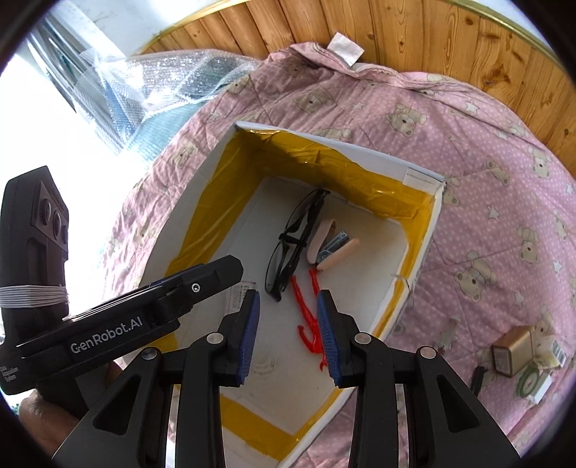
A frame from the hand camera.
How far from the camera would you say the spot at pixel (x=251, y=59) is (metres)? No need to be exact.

0.41 metres.

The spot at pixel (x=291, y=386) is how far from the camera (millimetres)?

226 millimetres.

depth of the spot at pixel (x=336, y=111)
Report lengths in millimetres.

327 millimetres.

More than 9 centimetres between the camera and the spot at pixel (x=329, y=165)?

Yes.

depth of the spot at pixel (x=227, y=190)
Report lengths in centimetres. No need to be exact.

26 centimetres.

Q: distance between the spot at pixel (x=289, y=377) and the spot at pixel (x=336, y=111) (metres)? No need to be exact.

0.40 metres.

